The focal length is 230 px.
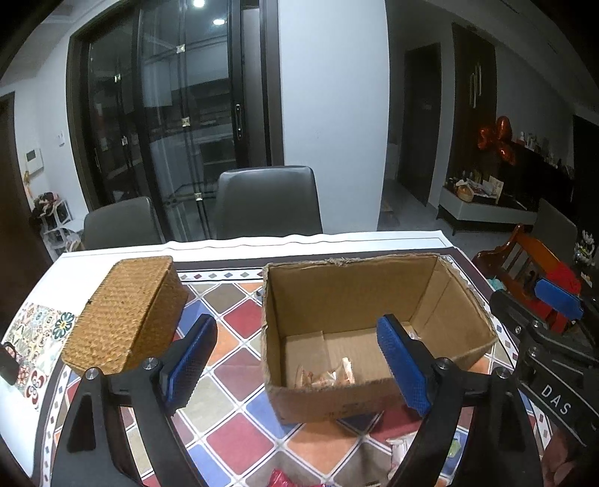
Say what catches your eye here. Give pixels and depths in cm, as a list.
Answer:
- closed wicker box (127, 315): 26.7 cm
- open cardboard box (378, 296): 30.1 cm

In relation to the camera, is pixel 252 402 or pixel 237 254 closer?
pixel 252 402

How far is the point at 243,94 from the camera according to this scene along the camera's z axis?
1.04 metres

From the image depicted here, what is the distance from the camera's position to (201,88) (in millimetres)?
993

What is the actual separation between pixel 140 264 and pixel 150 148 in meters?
1.26

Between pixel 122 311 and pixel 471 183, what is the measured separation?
2.63 metres

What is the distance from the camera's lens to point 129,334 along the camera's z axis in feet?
0.79

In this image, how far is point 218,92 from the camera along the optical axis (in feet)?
3.35

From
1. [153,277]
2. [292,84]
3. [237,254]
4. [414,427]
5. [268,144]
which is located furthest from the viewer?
[268,144]

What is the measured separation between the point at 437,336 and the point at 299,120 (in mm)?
1155

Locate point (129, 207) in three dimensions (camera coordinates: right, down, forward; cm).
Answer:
(-58.6, -16.6, 64.3)

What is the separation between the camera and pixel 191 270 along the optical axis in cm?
50.0

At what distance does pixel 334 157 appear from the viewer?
46.87 inches

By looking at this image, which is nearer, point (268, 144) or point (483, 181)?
point (268, 144)

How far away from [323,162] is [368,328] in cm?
106.8

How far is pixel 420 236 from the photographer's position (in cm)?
59.1

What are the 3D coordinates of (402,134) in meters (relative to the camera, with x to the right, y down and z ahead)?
(1.547, -1.762, 2.788)

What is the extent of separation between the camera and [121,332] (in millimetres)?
242
